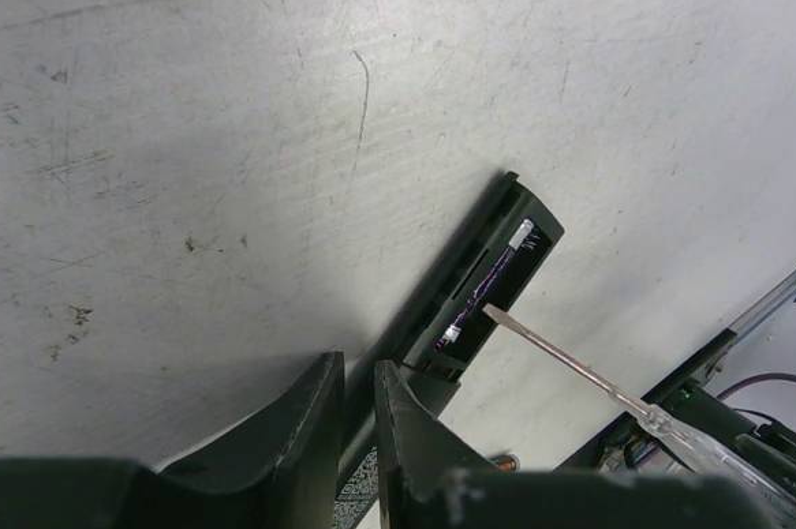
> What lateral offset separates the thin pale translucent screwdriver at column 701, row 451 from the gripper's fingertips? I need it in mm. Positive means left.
-122
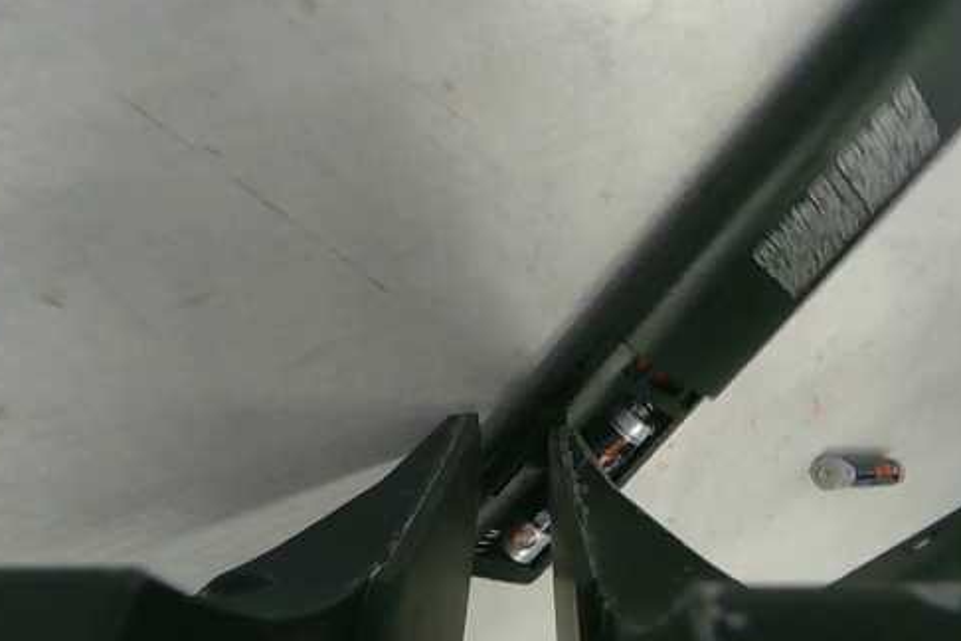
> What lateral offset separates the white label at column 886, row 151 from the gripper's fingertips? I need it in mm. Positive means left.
-69
